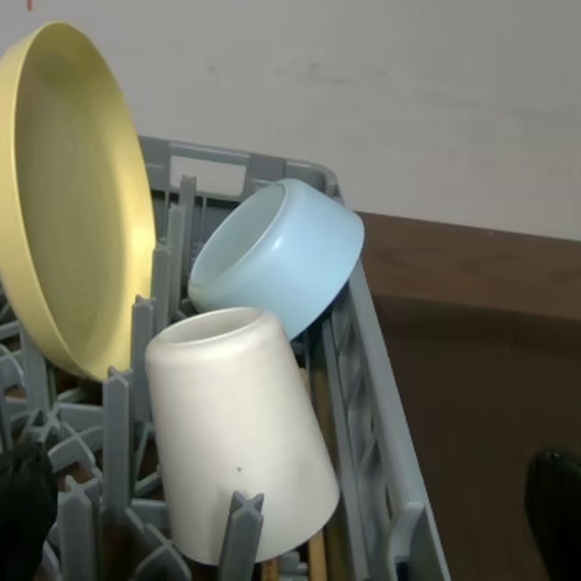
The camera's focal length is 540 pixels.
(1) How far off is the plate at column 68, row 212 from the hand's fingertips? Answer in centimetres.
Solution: 25.3 cm
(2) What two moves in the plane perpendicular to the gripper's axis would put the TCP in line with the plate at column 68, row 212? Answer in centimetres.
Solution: Left 12.3 cm and down 2.4 cm
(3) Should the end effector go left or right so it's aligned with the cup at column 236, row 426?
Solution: Left
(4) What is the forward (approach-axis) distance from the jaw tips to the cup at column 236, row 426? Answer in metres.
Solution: 0.083 m
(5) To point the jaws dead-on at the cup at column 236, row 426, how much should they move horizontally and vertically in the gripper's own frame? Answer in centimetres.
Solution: Left 1.7 cm and down 6.1 cm
